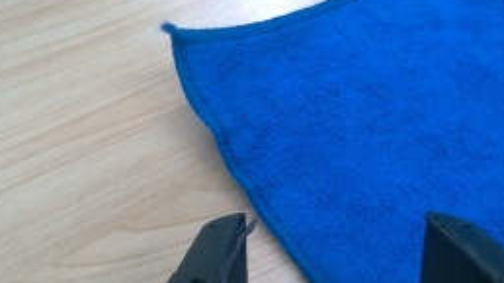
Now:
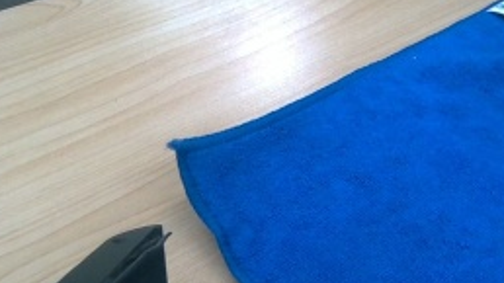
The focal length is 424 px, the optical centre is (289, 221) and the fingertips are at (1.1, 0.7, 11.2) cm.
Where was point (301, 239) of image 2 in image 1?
[308, 145]
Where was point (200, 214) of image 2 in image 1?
[197, 110]
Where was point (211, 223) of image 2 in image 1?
[210, 120]
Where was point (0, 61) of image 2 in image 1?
out of view
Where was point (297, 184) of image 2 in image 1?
[304, 92]
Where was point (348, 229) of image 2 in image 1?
[359, 137]
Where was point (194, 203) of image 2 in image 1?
[190, 99]
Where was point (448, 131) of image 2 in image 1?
[469, 44]
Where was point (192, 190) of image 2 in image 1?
[189, 84]
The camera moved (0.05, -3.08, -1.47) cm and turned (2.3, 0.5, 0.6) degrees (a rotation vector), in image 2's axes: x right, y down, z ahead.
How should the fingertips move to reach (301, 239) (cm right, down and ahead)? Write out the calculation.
Same point in image 1: (308, 145)
Lens distortion: small
Without the rotation = (308, 145) rotated by (-2.3, -0.5, -0.6) degrees = (303, 162)
Disparity in y = 162 - 239 = -77 px
Pixels from centre = 162 - 221 = -59 px
Depth = (focal length * move down - pixels from centre * move ahead) / disparity = (424 * (-3.08) - (-59) * (-1.47)) / (-77) = (-1305.92 - 86.73) / (-77) = -1392.65 / (-77) = 18.1 cm
Right of the camera = (x - centre x) * depth / focal length = (301 - 289) * 18.1 / 424 = 0.5 cm
Down from the camera = (y - centre y) * depth / focal length = (239 - 221) * 18.1 / 424 = 0.8 cm
Offset = (right, down, depth) - fingertips = (0.5, 0.8, 18.1) - (1.1, 0.7, 11.2) = (-0.6, 0.1, 6.9) cm
Is that point where the fingertips would close? no
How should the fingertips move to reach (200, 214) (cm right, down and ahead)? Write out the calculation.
Same point in image 1: (197, 110)
Lens distortion: small
Without the rotation = (197, 110) rotated by (-2.3, -0.5, -0.6) degrees = (193, 129)
Disparity in y = 129 - 214 = -85 px
Pixels from centre = 129 - 221 = -92 px
Depth = (focal length * move down - pixels from centre * move ahead) / disparity = (424 * (-3.08) - (-92) * (-1.47)) / (-85) = (-1305.92 - 135.24) / (-85) = -1441.16 / (-85) = 17.0 cm
Right of the camera = (x - centre x) * depth / focal length = (200 - 289) * 17.0 / 424 = -3.6 cm
Down from the camera = (y - centre y) * depth / focal length = (214 - 221) * 17.0 / 424 = -0.3 cm
Offset = (right, down, depth) - fingertips = (-3.6, -0.3, 17.0) - (1.1, 0.7, 11.2) = (-4.7, -1.0, 5.8) cm
Is that point where the fingertips would close? no
